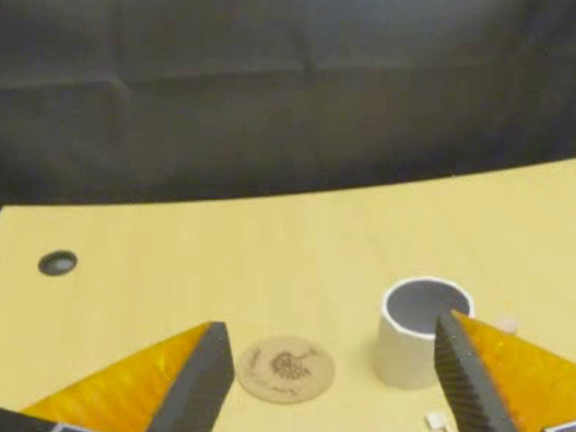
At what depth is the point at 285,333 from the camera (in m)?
0.51

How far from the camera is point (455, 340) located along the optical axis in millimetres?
131

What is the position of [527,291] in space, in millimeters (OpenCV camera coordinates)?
(288, 121, 517)

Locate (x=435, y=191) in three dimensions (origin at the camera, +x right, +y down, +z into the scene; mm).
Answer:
(237, -38, 723)

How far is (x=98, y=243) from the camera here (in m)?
0.65

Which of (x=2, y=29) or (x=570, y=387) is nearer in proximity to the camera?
(x=570, y=387)

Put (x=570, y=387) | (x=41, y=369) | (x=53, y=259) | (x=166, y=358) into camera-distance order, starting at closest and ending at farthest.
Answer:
(x=570, y=387) < (x=166, y=358) < (x=41, y=369) < (x=53, y=259)

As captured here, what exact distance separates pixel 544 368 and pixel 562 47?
902 mm

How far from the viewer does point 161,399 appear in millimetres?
108

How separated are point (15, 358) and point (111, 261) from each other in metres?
0.22

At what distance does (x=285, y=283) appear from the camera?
1.897ft

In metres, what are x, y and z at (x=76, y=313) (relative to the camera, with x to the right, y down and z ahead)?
(-0.260, 0.151, 0.530)

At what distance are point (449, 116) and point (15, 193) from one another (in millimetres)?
908

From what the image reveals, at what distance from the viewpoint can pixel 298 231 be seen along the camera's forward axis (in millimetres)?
666

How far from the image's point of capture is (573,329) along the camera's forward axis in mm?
449

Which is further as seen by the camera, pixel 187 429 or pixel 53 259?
pixel 53 259

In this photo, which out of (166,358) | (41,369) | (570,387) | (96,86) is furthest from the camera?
(96,86)

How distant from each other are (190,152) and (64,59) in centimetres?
30.7

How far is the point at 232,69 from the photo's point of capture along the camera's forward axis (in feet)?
2.47

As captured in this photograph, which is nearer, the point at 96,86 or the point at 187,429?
the point at 187,429

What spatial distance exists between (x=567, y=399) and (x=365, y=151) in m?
0.80

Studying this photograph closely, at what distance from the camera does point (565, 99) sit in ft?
2.67

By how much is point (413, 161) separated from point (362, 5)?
0.36 m
